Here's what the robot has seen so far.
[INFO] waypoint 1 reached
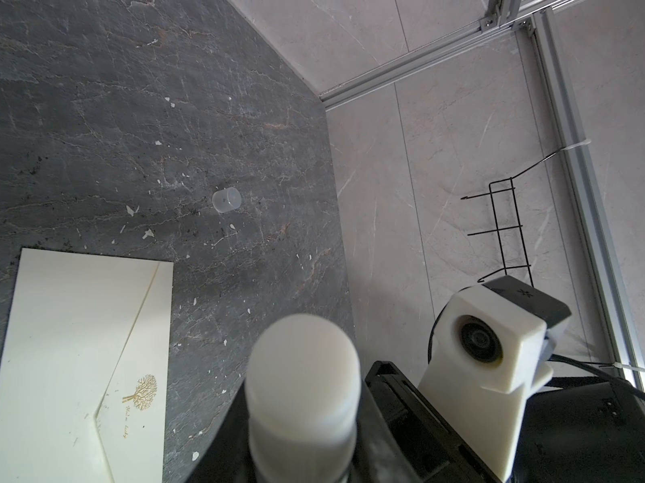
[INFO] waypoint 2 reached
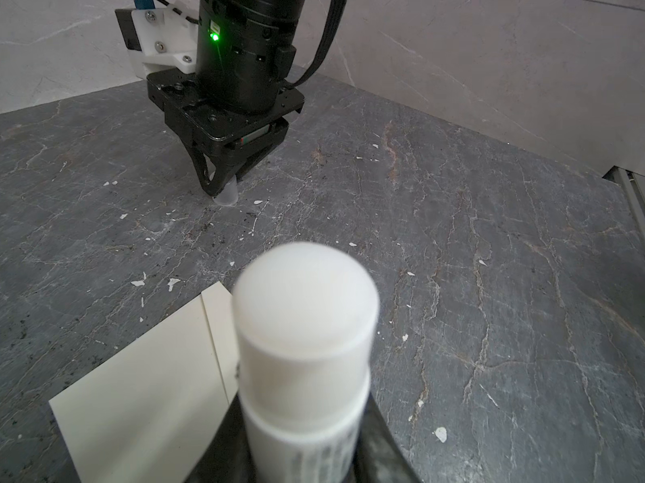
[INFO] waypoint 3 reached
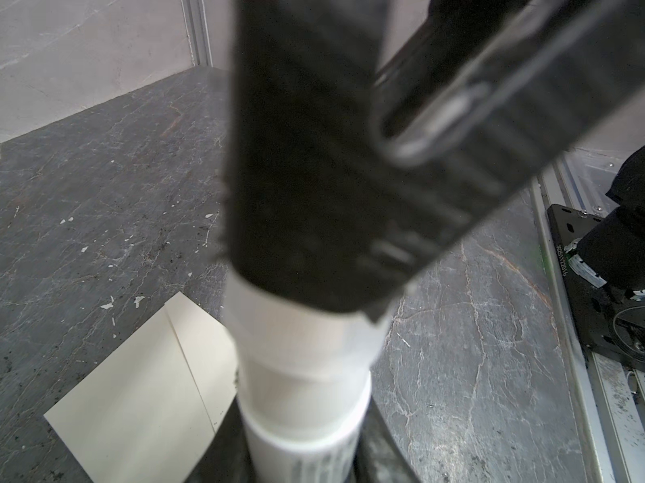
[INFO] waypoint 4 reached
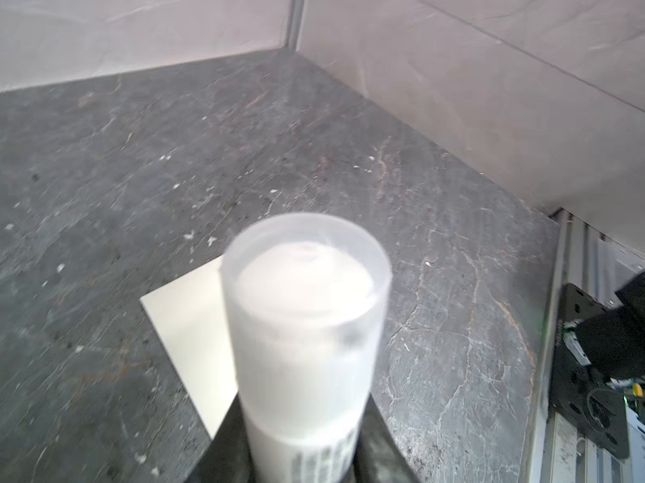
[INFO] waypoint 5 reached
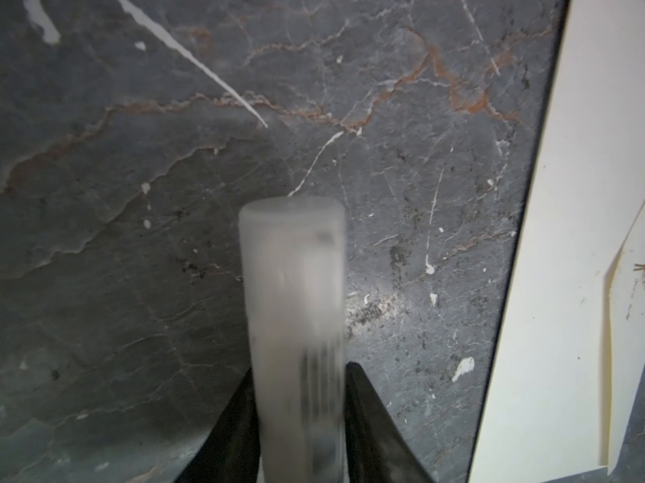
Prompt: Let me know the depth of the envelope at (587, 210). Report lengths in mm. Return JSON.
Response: {"answer_mm": 129}

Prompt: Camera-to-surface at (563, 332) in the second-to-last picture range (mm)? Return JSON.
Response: {"answer_mm": 360}

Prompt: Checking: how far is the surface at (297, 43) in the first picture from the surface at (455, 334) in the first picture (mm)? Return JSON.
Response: {"answer_mm": 608}

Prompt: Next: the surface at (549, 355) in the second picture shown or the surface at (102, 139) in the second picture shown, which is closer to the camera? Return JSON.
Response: {"answer": "surface at (549, 355) in the second picture shown"}

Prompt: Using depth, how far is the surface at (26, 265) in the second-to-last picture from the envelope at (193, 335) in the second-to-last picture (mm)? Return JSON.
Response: {"answer_mm": 163}

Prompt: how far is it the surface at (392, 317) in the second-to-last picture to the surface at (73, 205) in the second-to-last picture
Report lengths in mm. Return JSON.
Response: {"answer_mm": 362}

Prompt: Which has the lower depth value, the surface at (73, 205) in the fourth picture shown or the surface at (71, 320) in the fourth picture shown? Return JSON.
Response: {"answer": "surface at (71, 320) in the fourth picture shown"}

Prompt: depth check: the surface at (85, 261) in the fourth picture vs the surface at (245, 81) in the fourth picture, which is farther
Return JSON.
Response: {"answer": "surface at (245, 81) in the fourth picture"}

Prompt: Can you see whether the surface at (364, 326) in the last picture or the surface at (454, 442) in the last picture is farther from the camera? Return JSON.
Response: {"answer": "surface at (454, 442) in the last picture"}

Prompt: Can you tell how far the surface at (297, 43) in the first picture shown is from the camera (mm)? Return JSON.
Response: {"answer_mm": 548}

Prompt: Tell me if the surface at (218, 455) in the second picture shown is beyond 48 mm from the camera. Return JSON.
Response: {"answer": true}

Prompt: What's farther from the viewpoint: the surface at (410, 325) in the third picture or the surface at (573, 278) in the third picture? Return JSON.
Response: {"answer": "surface at (573, 278) in the third picture"}

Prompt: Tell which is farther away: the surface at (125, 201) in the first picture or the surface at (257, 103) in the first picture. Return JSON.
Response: {"answer": "surface at (257, 103) in the first picture"}

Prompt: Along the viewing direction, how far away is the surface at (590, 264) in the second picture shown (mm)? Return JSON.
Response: {"answer_mm": 297}

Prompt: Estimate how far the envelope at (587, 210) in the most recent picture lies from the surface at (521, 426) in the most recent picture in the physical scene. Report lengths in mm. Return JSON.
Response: {"answer_mm": 104}

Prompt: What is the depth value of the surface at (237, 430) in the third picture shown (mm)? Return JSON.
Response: {"answer_mm": 70}

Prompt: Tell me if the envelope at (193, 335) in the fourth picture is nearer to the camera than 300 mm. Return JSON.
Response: {"answer": true}

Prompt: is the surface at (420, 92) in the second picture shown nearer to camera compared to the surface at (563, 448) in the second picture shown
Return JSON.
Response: {"answer": false}

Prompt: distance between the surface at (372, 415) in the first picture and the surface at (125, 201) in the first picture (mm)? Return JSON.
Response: {"answer_mm": 256}

